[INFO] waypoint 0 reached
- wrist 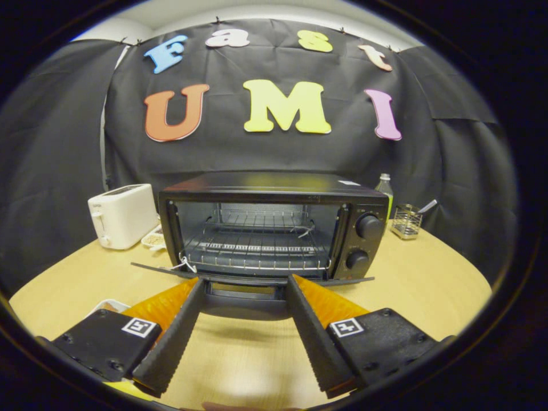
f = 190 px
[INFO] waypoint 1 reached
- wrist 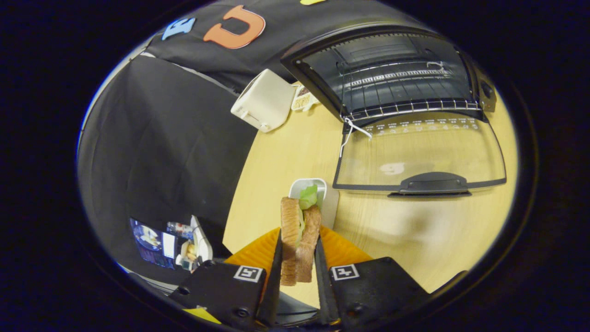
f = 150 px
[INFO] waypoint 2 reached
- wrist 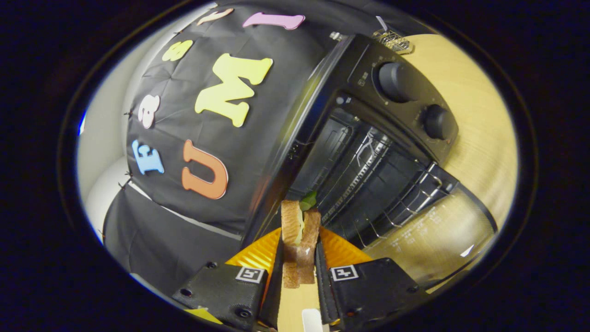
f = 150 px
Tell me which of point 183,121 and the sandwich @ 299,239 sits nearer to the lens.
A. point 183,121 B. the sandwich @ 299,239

B. the sandwich @ 299,239

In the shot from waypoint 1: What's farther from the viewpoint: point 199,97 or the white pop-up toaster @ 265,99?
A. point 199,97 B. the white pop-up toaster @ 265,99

A. point 199,97

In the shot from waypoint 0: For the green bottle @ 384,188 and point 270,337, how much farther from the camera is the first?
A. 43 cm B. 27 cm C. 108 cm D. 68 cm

B. 27 cm

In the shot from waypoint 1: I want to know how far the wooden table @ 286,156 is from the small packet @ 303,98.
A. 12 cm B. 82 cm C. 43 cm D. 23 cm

D. 23 cm

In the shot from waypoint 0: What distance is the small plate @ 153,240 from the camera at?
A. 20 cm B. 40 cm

B. 40 cm

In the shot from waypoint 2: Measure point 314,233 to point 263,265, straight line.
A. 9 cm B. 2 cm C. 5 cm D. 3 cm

C. 5 cm

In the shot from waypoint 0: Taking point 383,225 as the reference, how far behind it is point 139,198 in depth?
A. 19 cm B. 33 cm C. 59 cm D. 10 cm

A. 19 cm

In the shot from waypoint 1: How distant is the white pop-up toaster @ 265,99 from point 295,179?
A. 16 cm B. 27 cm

B. 27 cm

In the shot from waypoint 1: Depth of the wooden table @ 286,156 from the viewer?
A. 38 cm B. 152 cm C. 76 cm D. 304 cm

A. 38 cm

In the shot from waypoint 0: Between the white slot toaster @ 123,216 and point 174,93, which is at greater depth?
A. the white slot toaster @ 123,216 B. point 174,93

B. point 174,93

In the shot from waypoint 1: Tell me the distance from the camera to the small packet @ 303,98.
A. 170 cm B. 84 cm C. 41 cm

C. 41 cm

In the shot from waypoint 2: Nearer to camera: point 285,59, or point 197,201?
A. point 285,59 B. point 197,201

A. point 285,59

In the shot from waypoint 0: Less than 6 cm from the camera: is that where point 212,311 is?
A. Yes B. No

B. No

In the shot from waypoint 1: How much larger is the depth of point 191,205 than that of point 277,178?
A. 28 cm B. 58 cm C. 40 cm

A. 28 cm

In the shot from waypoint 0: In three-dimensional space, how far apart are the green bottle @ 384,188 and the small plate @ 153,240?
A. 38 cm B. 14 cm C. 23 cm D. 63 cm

D. 63 cm

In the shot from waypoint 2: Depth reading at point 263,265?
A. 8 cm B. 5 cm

A. 8 cm

